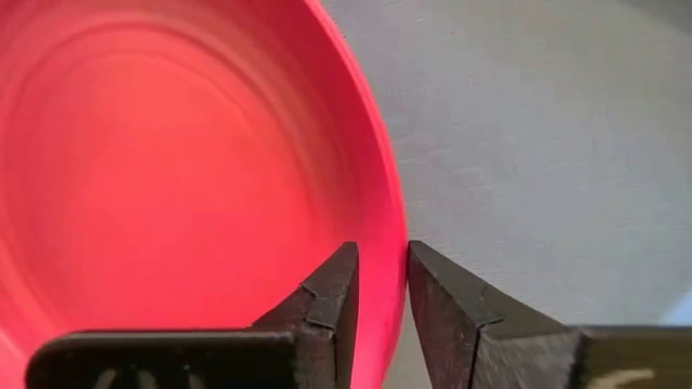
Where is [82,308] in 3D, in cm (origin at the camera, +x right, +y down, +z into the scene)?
(-13.3, 5.6, 17.3)

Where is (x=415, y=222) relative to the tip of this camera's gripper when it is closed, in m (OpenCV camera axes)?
(0.016, -0.008, 0.034)

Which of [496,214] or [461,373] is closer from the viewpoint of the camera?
[461,373]

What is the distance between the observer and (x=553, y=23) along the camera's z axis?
0.380 ft

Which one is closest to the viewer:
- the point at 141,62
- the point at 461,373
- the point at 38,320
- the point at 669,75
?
the point at 461,373

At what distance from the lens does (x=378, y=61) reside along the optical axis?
13.3 centimetres

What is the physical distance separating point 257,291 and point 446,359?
0.317 ft

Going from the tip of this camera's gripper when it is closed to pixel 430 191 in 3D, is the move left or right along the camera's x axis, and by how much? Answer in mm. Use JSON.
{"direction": "right", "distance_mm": 21}

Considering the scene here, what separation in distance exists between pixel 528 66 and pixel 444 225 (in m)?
0.064

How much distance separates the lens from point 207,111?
143 millimetres

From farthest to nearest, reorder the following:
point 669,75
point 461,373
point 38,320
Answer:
point 38,320 > point 669,75 > point 461,373

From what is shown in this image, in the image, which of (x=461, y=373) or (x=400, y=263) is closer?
(x=461, y=373)

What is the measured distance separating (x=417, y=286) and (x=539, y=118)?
3.04 inches

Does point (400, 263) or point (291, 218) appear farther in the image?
point (291, 218)

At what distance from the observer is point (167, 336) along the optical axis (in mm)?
35

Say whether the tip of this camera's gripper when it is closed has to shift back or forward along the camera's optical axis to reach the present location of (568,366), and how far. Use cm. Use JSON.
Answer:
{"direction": "back", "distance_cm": 6.9}

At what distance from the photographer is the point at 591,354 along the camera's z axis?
0.120 feet

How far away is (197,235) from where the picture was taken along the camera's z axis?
0.502 feet

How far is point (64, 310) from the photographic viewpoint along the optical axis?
0.577ft

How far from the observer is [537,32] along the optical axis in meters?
0.118

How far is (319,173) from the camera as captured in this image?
0.137 metres

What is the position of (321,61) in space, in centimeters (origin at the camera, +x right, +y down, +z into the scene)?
(-1.0, -4.7, 12.4)

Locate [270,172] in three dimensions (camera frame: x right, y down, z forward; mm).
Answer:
(-32, -9, 142)

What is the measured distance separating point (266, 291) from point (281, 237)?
25 mm

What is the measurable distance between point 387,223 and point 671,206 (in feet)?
0.318

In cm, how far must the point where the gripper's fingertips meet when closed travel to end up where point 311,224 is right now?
4.2

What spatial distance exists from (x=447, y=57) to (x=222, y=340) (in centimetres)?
12.1
